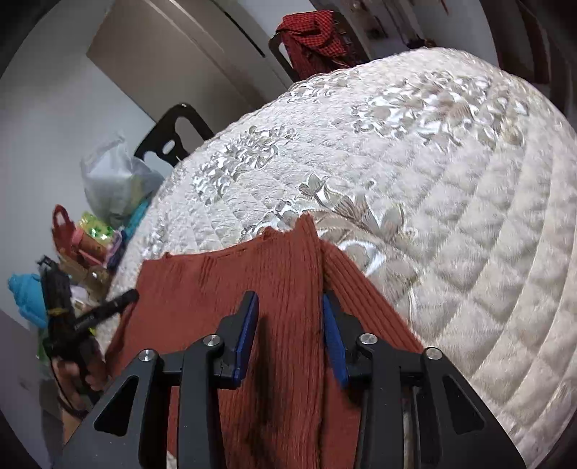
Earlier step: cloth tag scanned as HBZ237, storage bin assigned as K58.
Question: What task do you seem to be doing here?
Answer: I seem to be handling a reddish-brown cloth on a quilted surface, perhaps to fold or straighten it.

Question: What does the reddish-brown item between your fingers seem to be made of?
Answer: It seems to be made of soft woven fabric.

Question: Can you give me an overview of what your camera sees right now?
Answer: A reddish-brown cloth is bunched up in front of a black gripper with blue pads on its fingertips, on top of a pale quilted cover with a shiny leaf-like pattern. On the left are a pile of colourful items with a translucent plastic bag and part of another black device. A dark chair and a red and black cloth are visible in the background.

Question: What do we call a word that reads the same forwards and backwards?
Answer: It is called a palindrome.

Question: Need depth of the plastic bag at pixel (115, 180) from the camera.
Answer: 64.3 centimetres

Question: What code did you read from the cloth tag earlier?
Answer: HBZ237

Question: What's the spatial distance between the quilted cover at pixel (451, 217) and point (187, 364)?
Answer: 15.4 centimetres

